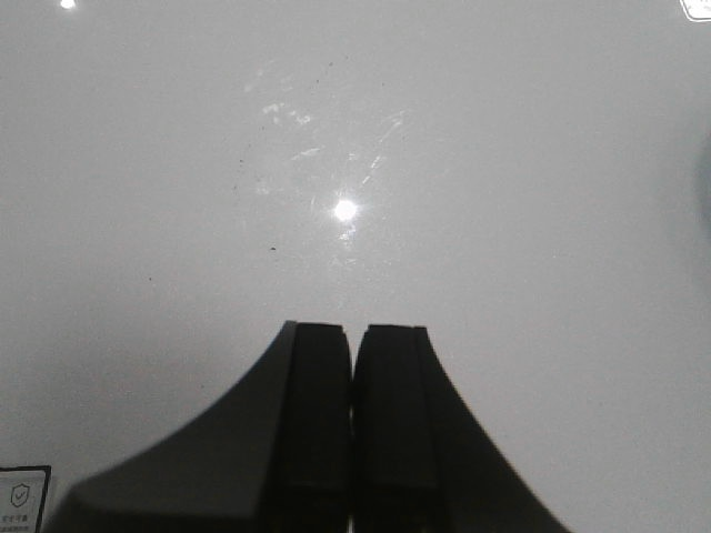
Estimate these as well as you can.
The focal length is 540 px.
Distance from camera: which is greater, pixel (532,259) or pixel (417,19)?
pixel (417,19)
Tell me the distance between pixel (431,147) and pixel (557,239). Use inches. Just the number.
3.8
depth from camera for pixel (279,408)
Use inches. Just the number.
3.3
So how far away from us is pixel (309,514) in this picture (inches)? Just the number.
2.9
